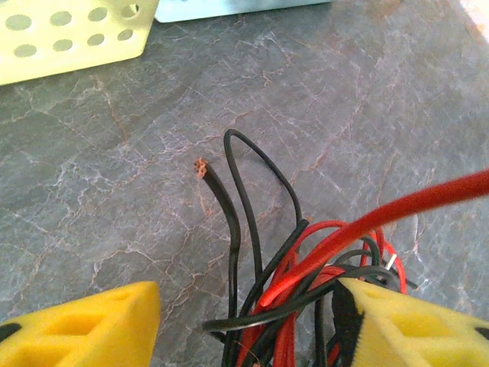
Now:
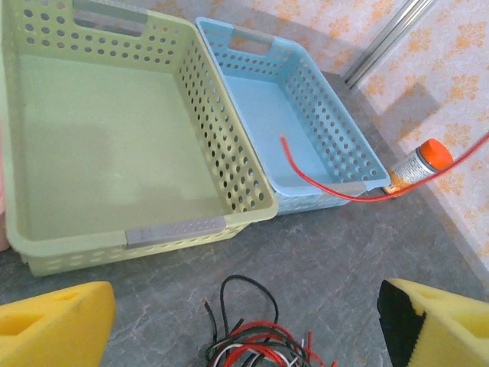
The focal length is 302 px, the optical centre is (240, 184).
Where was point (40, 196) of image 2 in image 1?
out of view
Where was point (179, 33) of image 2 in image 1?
out of view
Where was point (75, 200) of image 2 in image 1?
out of view
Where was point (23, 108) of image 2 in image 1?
out of view
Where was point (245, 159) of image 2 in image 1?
out of view
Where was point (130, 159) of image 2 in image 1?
out of view
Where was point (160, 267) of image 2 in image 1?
out of view
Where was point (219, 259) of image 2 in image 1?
[119, 99]
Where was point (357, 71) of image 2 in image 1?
out of view
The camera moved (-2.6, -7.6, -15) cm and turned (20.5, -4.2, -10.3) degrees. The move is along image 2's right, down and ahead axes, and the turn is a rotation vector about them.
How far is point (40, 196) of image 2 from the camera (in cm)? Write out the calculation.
Match in image 1: out of view, so can't triangulate
Depth ~ 26.9 cm
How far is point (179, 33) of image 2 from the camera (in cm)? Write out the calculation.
Match in image 1: out of view, so can't triangulate
Depth ~ 39.7 cm
